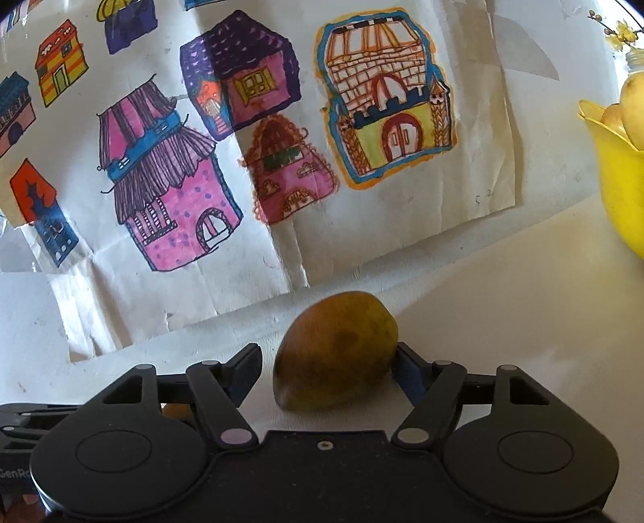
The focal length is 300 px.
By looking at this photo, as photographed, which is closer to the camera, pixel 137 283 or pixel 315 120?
pixel 315 120

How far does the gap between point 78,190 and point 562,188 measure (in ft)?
1.24

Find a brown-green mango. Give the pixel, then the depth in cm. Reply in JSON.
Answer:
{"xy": [336, 350], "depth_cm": 11.1}

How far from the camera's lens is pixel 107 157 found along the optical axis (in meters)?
0.13

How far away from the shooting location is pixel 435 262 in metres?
0.21

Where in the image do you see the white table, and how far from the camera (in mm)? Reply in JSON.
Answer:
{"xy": [503, 297], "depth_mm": 168}

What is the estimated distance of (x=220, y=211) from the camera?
0.524 feet

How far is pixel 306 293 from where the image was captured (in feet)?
0.66

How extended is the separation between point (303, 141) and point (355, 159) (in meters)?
0.03

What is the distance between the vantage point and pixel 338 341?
11.2 cm

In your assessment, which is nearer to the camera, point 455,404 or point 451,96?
point 455,404

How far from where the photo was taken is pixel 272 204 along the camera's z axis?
0.527 ft

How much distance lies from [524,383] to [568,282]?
0.440 ft

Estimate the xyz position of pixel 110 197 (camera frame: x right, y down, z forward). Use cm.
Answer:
(-12.9, -4.8, 14.2)

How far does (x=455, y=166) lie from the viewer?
0.17 meters

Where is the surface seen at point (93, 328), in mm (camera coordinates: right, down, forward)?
(-167, 37, 168)

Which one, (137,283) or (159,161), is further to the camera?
(137,283)

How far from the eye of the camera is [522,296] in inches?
6.40

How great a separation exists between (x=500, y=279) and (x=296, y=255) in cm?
13.6
